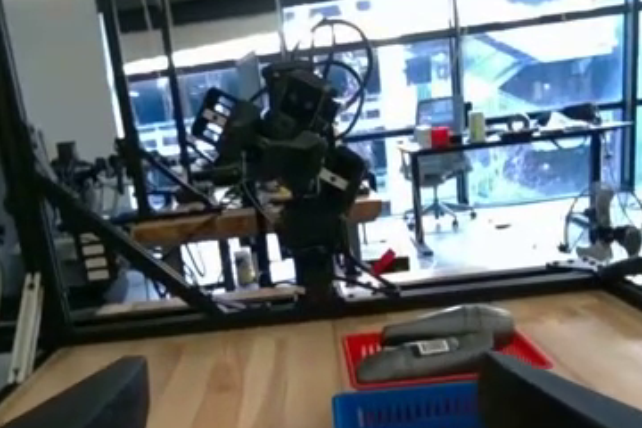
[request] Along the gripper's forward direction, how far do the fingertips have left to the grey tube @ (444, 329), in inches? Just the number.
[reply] 13.9
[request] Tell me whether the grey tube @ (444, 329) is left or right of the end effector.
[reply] right
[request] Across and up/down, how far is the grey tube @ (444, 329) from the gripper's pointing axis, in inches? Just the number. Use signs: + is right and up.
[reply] [5.3, -5.8]
